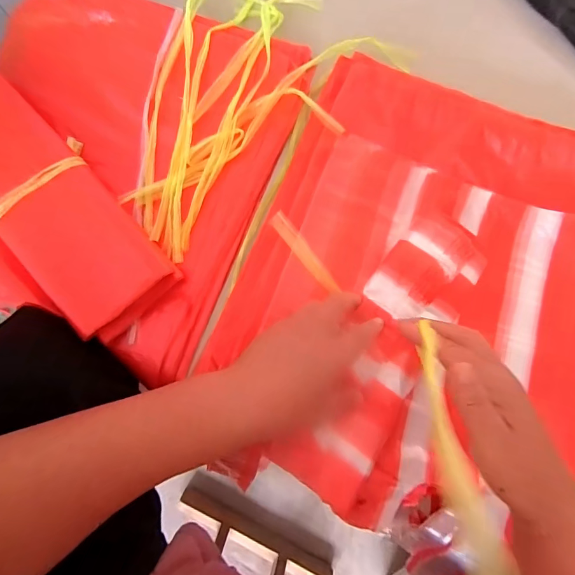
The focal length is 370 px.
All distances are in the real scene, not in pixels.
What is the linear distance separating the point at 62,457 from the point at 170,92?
0.413 metres

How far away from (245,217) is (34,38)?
1.211 feet

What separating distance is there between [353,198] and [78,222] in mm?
313

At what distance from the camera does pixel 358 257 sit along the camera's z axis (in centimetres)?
42.2

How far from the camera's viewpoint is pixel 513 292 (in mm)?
425

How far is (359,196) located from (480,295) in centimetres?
17.2

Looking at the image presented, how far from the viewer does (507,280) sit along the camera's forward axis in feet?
1.400

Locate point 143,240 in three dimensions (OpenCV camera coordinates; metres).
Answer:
(-0.165, -0.056, 0.413)

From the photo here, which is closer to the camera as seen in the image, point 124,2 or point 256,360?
point 256,360

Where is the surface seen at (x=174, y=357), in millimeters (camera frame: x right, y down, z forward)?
(-125, 74, 417)

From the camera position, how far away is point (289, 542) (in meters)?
0.773

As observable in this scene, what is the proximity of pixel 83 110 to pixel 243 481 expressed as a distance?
0.500 metres

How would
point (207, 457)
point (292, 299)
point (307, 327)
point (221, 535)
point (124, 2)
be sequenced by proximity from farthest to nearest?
point (221, 535) → point (124, 2) → point (292, 299) → point (307, 327) → point (207, 457)

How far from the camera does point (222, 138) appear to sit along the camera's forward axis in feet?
1.434

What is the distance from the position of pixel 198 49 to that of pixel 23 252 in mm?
328

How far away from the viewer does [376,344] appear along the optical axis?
0.376 meters

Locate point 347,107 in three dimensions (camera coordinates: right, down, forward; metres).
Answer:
(0.074, -0.225, 0.433)

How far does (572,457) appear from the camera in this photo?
39.6cm

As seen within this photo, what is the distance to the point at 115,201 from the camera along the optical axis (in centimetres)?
42.3

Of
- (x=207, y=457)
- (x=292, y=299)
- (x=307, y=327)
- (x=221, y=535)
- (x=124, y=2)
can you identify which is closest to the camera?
(x=207, y=457)

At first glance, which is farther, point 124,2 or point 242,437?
point 124,2

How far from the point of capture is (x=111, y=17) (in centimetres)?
46.2

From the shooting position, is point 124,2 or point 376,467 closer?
point 376,467
